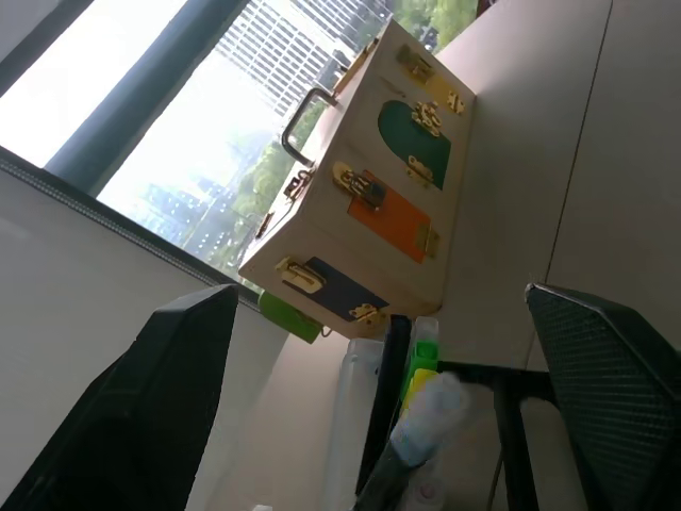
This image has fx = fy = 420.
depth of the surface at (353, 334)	38.7 cm
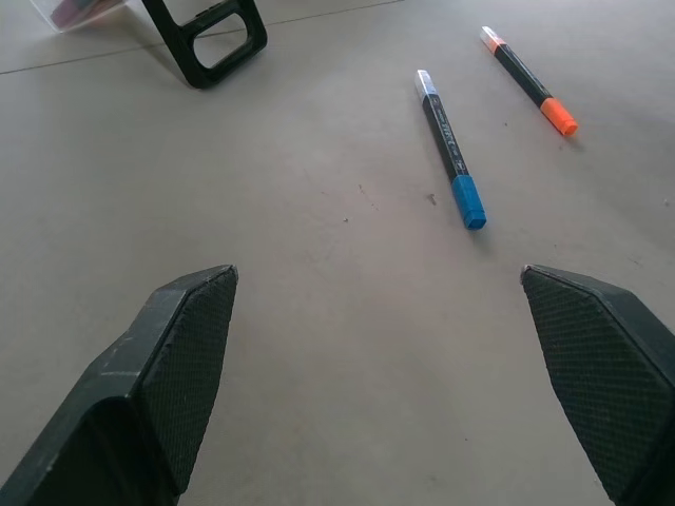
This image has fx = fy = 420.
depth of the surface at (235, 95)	23.5 cm
